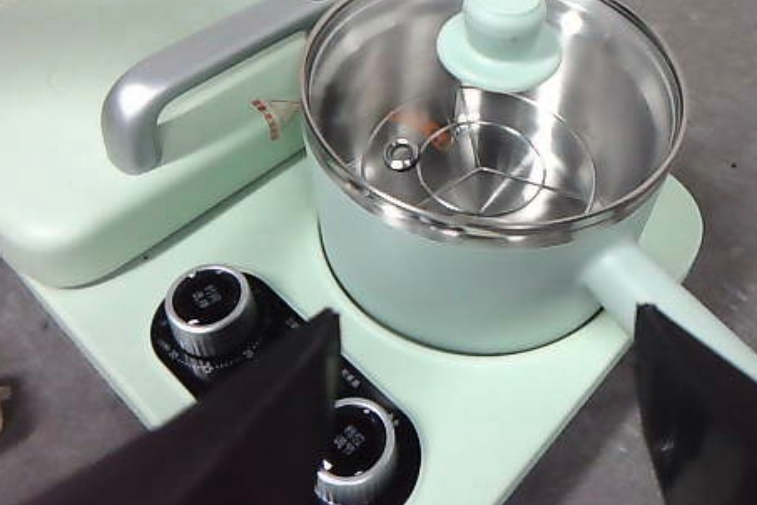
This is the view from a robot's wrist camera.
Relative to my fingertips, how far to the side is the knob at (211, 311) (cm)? 11.0 cm to the left
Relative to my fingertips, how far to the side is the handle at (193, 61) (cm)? 12.6 cm to the left
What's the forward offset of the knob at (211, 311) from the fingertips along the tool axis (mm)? 154 mm
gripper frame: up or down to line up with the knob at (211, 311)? down
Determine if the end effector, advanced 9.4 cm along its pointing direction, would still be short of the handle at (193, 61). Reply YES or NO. YES
